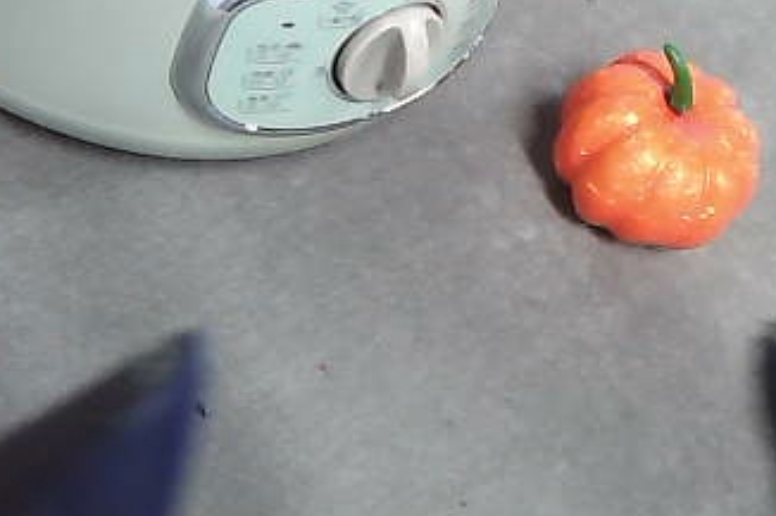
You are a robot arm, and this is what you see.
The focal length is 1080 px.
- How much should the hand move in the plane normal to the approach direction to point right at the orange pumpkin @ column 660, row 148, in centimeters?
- right 7 cm / down 8 cm
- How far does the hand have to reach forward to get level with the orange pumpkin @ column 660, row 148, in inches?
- 11 in
